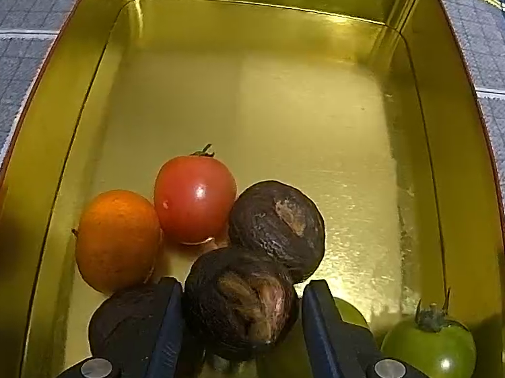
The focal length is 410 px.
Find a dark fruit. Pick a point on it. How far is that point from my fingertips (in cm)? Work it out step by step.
Where the fingertips would meet: pixel (238, 289), depth ≈ 13.1 cm
Dark fruit: pixel (273, 220), depth ≈ 14.1 cm
Forward = object depth - fingertip depth = 14.1 - 13.1 = 1.0 cm
Right of the fingertips ≈ 1.2 cm
Down from the fingertips ≈ -2.2 cm
Total distance = sqrt(forward^2 + right^2 + down^2) = sqrt(1.0^2 + 1.2^2 + (-2.2)^2) = 2.7 cm
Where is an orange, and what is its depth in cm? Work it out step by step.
Position in the image: (116, 232)
Edge pixels: (118, 190), (118, 289)
Apparent span = 289 - 190 = 99 px
True span ≈ 3.4 cm
Depth = focal length * true span / apparent span = 410 * 3.4 / 99 = 14.1 cm
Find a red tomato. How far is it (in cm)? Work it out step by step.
Position in the image: (195, 190)
Edge pixels: (180, 156), (210, 238)
Apparent span = sqrt((210 - 180)^2 + (238 - 156)^2) = 87 px
True span ≈ 3.2 cm
Depth = focal length * true span / apparent span = 410 * 3.2 / 87 = 15.1 cm
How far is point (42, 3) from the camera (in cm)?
23.0
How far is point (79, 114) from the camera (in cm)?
18.7
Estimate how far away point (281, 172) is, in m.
0.185
